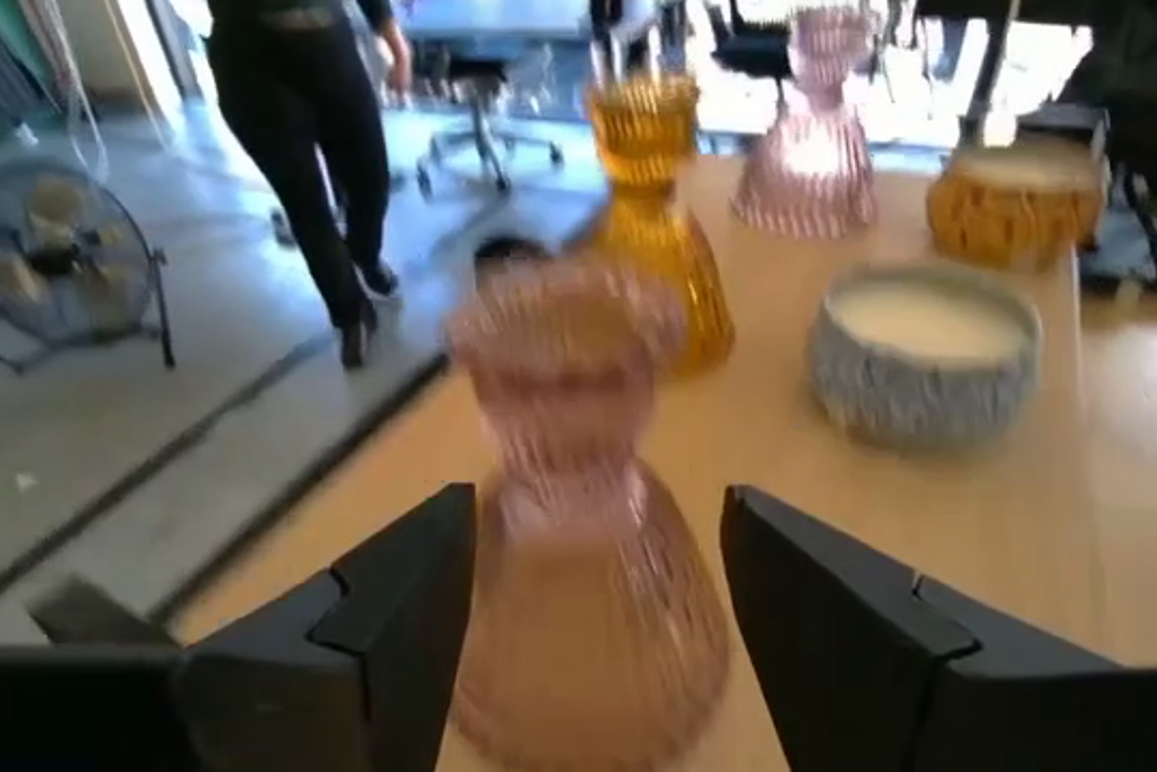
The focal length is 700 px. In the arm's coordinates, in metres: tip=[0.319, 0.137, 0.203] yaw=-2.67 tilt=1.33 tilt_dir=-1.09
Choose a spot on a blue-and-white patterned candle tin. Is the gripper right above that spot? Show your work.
Blue-and-white patterned candle tin: at (924, 346)
Going straight down, the gripper lands at: (599, 749)
Offset right in the image ≈ 0.103 m
Offset up in the image ≈ 0.097 m
Image right, in the arm's axes = (cos(yaw), sin(yaw)) = (cos(-2.67), sin(-2.67)) = (-0.891, -0.454)
Image up, in the arm's axes = (-sin(yaw), cos(yaw)) = (0.454, -0.891)
Move = offset right × image right + offset up × image up = 0.103 × (-0.891, -0.454) + 0.097 × (0.454, -0.891) = (-0.048, -0.133) m
Goal = tip + move = (0.319, 0.137) + (-0.048, -0.133) = (0.271, 0.004) m
Distance to move = √((-0.048)² + (-0.133)²) = 0.141 m
Lined up (within 0.02 m)? 0.141 ≥ 0.02, so no
